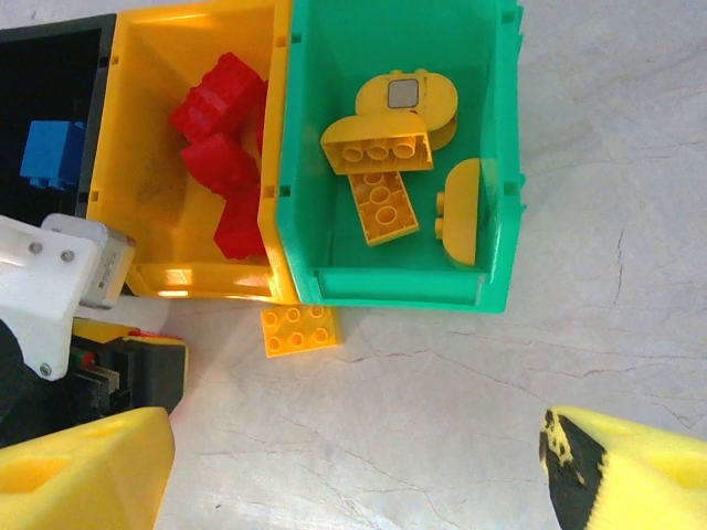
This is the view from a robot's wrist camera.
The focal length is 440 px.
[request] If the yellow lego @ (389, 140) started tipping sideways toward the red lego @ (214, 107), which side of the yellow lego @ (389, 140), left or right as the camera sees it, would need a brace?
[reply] Left.
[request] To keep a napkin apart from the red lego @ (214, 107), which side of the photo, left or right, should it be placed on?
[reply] Right.
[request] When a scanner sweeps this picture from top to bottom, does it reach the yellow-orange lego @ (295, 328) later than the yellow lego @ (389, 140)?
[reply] Yes.
